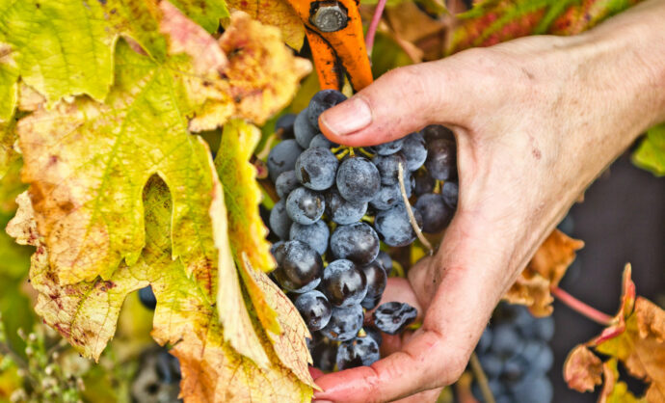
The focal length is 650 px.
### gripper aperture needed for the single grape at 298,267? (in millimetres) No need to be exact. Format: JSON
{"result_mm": 22}

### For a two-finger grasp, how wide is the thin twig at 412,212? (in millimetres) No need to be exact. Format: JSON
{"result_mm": 3}

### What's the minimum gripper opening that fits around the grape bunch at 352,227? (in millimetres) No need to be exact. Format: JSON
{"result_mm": 81}

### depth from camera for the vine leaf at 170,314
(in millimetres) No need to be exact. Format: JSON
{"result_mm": 274}

